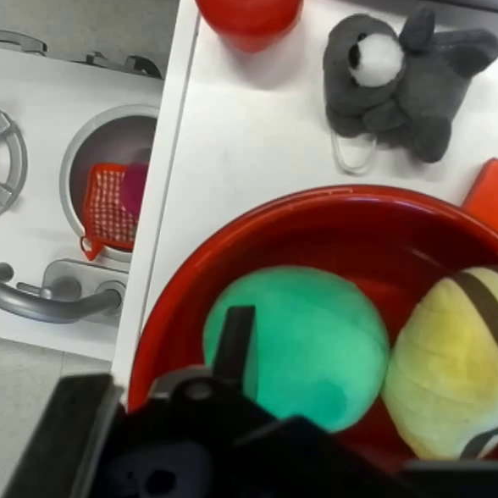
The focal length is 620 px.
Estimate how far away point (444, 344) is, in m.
0.189
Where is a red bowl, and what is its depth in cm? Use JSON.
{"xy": [372, 233], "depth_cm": 24.1}
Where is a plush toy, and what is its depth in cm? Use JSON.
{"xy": [484, 364], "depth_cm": 18.1}
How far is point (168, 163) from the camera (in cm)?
26.5
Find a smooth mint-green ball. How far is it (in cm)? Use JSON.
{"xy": [319, 339], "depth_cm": 20.7}
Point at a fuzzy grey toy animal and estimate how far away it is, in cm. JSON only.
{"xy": [398, 78], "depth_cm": 23.0}
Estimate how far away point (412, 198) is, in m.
0.213
